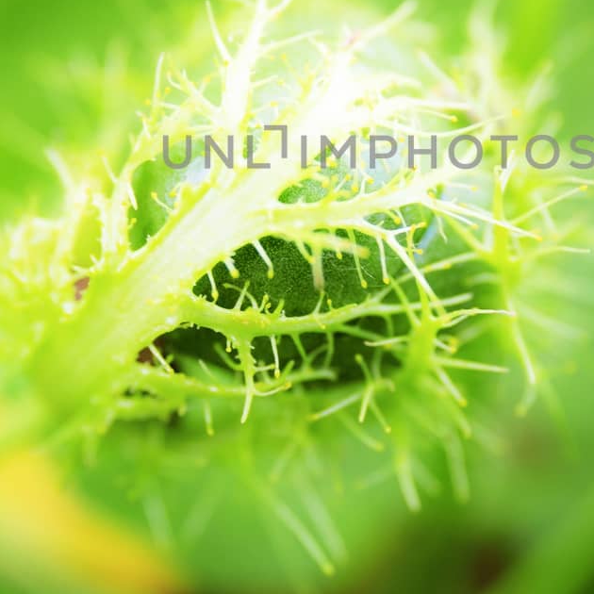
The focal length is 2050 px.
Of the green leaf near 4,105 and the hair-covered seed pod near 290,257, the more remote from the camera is the green leaf.
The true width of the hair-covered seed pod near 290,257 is 25 mm.
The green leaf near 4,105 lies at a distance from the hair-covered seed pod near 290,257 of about 58 mm.
